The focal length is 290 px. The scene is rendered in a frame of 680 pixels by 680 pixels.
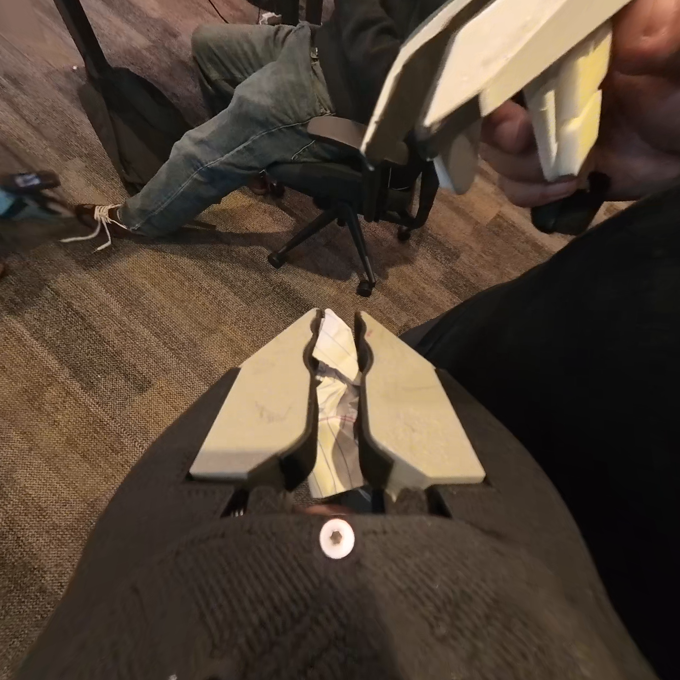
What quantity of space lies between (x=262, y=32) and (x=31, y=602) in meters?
1.61

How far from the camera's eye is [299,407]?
80 millimetres

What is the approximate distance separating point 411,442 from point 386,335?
0.159 ft

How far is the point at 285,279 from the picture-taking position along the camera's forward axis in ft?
3.88

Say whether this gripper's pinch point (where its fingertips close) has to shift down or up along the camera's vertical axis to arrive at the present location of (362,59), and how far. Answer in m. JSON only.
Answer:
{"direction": "up", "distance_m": 0.574}

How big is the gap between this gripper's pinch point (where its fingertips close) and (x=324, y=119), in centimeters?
70.6

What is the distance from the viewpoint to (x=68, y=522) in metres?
0.78

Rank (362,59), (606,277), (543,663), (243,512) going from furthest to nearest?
1. (362,59)
2. (606,277)
3. (243,512)
4. (543,663)

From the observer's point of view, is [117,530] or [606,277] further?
[606,277]

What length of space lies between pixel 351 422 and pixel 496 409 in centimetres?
15.8

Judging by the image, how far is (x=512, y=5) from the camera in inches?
2.65

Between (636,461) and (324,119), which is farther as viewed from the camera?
(324,119)

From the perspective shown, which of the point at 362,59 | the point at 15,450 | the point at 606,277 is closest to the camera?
the point at 606,277

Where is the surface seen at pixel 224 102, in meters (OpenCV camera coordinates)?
(-0.381, -0.782, 0.941)

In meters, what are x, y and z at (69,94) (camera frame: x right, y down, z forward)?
(-1.253, -1.136, 1.320)

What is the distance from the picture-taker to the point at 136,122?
3.551 ft

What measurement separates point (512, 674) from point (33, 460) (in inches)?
48.17

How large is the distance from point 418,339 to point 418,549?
1.398 ft

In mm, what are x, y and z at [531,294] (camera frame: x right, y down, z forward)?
(148, -35, 220)

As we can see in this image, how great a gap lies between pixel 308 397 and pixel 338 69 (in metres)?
0.87

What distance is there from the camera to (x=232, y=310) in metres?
1.09

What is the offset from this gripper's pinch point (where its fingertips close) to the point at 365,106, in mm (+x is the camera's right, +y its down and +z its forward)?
(60, -539, 525)

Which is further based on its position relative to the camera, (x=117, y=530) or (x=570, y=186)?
(x=570, y=186)

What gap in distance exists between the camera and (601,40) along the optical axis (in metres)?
0.09

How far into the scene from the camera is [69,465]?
82.6 cm

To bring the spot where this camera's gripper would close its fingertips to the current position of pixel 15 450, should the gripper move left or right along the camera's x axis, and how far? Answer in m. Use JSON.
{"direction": "left", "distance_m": 0.927}

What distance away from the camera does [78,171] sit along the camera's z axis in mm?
1182
